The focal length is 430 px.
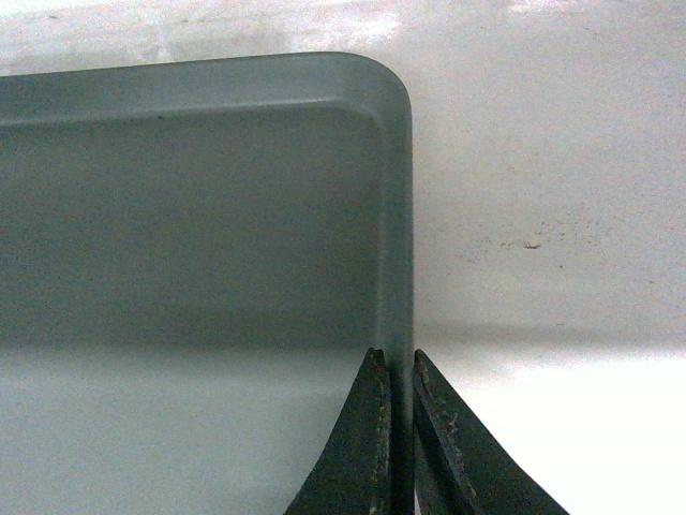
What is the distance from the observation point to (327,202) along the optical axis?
0.444 ft

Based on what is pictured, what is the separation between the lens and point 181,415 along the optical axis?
0.104m

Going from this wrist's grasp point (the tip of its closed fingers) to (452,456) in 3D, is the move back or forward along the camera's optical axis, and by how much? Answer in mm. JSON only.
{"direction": "back", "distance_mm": 34}

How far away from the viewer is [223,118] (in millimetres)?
163

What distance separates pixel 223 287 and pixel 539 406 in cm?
8.9

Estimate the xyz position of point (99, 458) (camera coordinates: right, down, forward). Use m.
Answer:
(-0.060, 0.046, 0.102)

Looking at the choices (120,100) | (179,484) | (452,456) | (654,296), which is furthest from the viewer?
(120,100)

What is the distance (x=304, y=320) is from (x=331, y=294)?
0.033 feet

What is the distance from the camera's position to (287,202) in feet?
0.450

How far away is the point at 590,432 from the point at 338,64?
0.134 m

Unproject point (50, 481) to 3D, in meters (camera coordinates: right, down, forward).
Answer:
(-0.071, 0.051, 0.101)

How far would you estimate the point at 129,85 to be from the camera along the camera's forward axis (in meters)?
0.165

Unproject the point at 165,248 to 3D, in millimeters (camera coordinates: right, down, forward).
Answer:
(-57, -5, 133)

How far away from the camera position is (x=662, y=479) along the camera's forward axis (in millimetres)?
97

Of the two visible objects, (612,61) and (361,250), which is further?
(612,61)

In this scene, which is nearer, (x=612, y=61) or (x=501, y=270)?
(x=501, y=270)

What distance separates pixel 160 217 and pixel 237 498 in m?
0.091

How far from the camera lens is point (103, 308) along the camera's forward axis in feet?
0.403

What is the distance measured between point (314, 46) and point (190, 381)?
0.508 ft

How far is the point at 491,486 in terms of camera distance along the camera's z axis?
0.062 m

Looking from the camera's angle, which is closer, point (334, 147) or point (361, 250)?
point (361, 250)

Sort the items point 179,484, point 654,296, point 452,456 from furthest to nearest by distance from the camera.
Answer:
point 654,296 → point 179,484 → point 452,456

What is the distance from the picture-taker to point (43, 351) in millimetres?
118

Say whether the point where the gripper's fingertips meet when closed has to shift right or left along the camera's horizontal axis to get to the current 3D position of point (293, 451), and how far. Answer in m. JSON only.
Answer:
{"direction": "left", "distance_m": 0.022}

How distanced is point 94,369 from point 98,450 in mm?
21

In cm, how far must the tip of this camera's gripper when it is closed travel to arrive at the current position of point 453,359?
2.2

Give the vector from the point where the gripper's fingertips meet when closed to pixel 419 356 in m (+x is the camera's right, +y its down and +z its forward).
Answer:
(0.006, -0.003, -0.008)
